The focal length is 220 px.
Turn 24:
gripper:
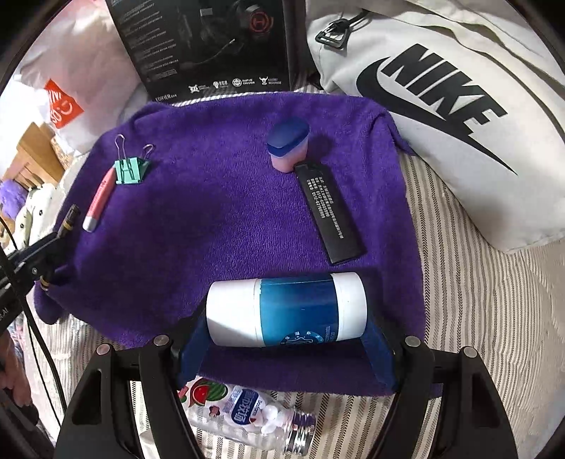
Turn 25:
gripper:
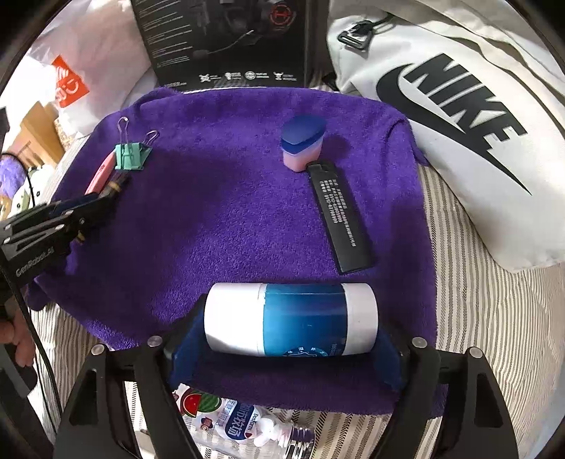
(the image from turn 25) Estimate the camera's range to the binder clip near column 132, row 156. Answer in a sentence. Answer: I'd estimate 15.6 centimetres.
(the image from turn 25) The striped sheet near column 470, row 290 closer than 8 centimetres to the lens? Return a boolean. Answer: false
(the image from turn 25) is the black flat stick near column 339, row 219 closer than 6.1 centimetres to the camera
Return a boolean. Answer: false
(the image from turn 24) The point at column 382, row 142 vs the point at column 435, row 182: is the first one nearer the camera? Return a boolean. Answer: true
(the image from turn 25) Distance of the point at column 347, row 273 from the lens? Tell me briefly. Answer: Looks like 12.1 centimetres.
